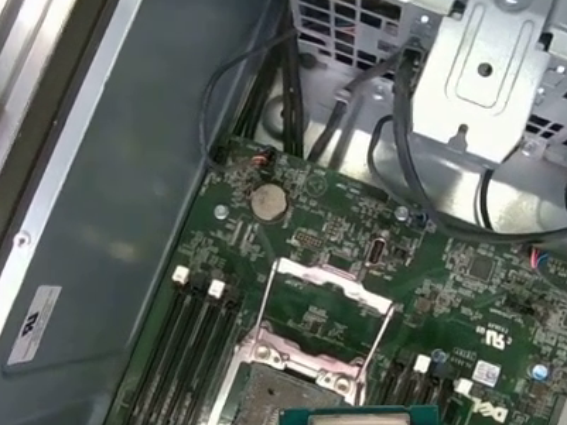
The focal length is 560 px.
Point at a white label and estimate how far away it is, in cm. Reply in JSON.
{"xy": [33, 328], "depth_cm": 20.2}
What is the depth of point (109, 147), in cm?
19.2
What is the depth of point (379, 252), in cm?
29.9
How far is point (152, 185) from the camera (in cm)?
25.3
